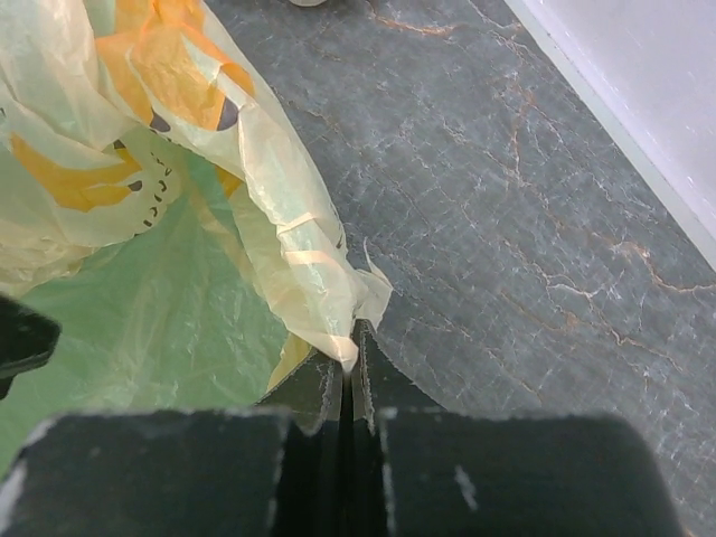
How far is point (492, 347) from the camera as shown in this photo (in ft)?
1.24

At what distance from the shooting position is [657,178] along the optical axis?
1.320 feet

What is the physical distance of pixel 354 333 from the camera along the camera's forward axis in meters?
0.13

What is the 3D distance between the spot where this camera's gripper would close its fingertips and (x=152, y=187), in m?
0.11

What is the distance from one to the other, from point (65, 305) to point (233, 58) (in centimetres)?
19.0

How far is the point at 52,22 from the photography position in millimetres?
122

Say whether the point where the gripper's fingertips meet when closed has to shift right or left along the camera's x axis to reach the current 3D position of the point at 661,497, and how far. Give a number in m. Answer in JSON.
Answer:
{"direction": "right", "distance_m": 0.023}

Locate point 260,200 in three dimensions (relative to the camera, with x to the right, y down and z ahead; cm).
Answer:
(-2.4, -1.8, 11.2)

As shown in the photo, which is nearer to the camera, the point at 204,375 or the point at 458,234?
the point at 204,375

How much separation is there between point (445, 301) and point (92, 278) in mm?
268

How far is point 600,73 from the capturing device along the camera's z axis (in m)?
0.41

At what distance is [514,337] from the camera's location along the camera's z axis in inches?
14.98

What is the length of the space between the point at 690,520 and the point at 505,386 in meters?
0.19

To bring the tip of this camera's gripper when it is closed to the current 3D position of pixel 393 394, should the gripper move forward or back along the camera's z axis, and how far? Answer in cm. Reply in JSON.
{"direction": "back", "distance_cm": 6.4}

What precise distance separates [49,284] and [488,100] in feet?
1.24

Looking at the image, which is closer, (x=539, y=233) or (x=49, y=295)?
(x=49, y=295)

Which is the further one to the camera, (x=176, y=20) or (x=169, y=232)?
(x=169, y=232)

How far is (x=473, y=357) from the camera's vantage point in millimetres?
378

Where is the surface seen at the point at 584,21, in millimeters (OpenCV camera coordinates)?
(208, -225, 393)

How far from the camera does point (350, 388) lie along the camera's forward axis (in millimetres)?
93

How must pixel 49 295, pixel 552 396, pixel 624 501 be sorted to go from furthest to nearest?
1. pixel 552 396
2. pixel 49 295
3. pixel 624 501

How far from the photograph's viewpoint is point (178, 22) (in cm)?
11.3

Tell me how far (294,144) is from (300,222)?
21 mm

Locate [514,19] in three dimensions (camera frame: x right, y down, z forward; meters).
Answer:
(0.153, -0.242, 0.420)

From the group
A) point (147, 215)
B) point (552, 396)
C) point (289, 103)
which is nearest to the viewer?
point (147, 215)

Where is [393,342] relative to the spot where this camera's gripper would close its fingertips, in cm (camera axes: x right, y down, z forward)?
(3.4, 4.2, 22.9)

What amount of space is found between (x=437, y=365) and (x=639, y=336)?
0.18 meters
